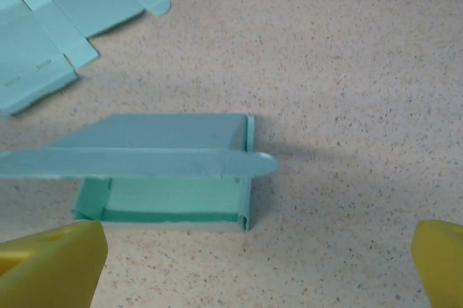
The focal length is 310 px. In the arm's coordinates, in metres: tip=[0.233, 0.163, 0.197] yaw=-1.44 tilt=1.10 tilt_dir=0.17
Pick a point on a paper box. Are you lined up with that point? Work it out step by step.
Paper box: at (167, 207)
Where the gripper would land if lowered straight down: (277, 306)
Error right in the image ≈ -0.102 m
Error up in the image ≈ 0.084 m
Image right, in the arm's axes = (cos(yaw), sin(yaw)) = (cos(-1.44), sin(-1.44)) = (0.130, -0.991)
Image up, in the arm's axes = (-sin(yaw), cos(yaw)) = (0.991, 0.130)
Move = error right · image right + error up · image up = -0.102 · (0.130, -0.991) + 0.084 · (0.991, 0.130) = (0.070, 0.112) m
Target = tip + move = (0.233, 0.163) + (0.070, 0.112) = (0.303, 0.275) m
Distance to move = √(0.070² + 0.112²) = 0.132 m
Lined up (within 0.02 m)? 0.132 ≥ 0.02, so no
